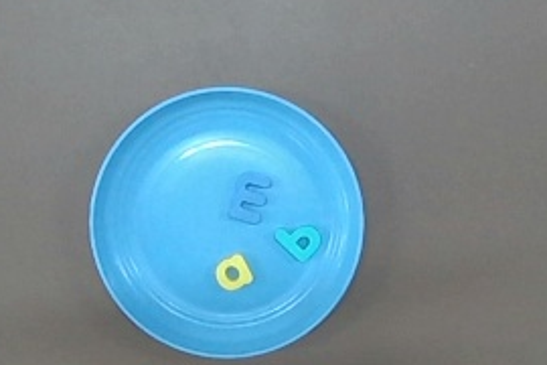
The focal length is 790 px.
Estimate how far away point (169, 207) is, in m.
0.58
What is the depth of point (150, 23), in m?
0.57
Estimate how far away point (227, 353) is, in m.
0.58
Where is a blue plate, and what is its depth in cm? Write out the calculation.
Position in the image: (225, 209)
Opposite edges: (131, 126), (323, 318)
Apparent size = sqrt((323 - 131)**2 + (318 - 126)**2) = 272 px
Actual size ~ 19.7 cm
Distance from the camera = focal length * actual size / apparent size = 790 * 19.7 / 272 = 57.2 cm
